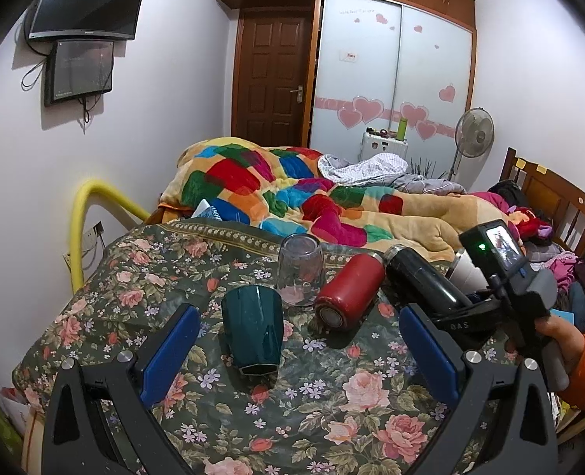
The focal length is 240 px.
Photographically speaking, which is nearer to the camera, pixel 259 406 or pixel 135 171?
pixel 259 406

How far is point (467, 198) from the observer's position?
2.117ft

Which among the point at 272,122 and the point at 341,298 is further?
the point at 272,122

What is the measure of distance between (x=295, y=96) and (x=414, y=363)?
2.769m

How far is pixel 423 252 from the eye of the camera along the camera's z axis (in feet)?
2.020

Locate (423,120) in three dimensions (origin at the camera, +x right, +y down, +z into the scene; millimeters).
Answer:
(1205, -1089, 1775)

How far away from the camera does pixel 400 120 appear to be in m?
1.591

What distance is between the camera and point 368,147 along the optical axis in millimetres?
1721

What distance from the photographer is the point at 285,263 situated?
308mm

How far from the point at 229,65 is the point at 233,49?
0.687ft

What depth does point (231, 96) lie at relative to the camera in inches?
95.65

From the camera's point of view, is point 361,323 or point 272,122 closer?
point 361,323

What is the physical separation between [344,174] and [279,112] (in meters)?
1.968

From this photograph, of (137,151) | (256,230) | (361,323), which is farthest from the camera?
(137,151)

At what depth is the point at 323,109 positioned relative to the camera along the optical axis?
6.253ft

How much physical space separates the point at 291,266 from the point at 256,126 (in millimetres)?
2727

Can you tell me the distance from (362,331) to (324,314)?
0.205 feet

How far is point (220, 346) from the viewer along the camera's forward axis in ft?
0.884

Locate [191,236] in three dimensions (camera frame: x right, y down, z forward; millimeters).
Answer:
(-262, -3, 583)

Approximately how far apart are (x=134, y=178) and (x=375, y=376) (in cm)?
161.4

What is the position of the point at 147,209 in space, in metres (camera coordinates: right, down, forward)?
(-1.029, -0.201, 1.466)

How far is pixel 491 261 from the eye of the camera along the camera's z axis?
6.56 inches

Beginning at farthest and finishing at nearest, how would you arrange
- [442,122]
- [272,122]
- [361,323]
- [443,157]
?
[272,122] → [443,157] → [442,122] → [361,323]
